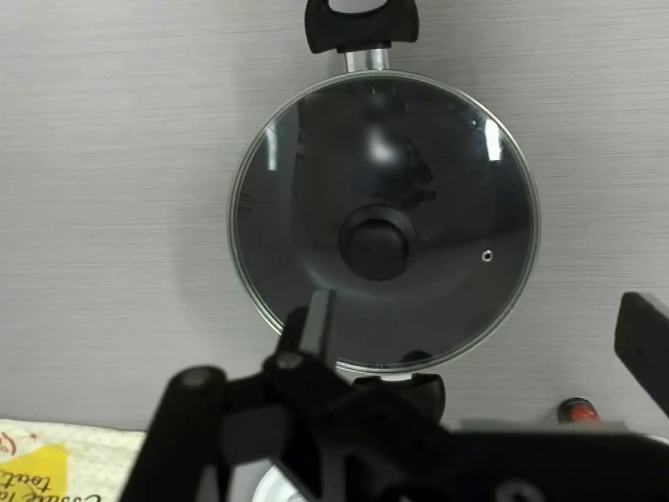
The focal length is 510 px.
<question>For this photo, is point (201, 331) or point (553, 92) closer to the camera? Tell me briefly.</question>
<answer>Point (553, 92) is nearer the lens.</answer>
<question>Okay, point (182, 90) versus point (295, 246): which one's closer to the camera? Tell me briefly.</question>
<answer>Closer: point (295, 246)</answer>
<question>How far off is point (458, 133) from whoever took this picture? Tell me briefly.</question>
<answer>Its depth is about 36.9 centimetres.</answer>
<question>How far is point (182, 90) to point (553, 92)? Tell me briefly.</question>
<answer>Roughly 35.2 centimetres.</answer>
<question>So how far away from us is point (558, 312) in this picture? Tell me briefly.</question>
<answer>Around 51.4 centimetres.</answer>
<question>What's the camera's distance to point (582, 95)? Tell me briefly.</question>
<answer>Its depth is about 45.1 centimetres.</answer>
